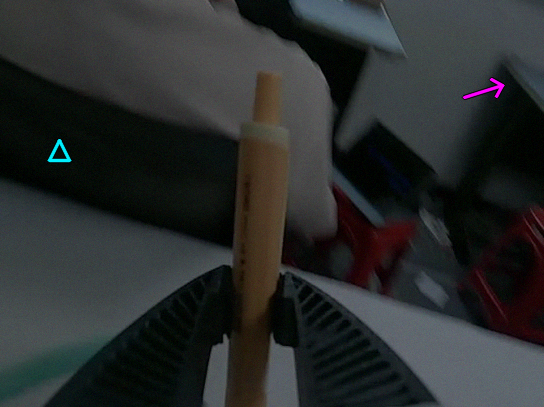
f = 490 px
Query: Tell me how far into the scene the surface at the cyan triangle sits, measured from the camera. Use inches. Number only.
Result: 20.1
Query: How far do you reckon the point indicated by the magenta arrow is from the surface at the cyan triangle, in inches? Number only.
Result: 89.4
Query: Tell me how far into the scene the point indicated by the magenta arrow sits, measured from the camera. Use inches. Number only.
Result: 90.8
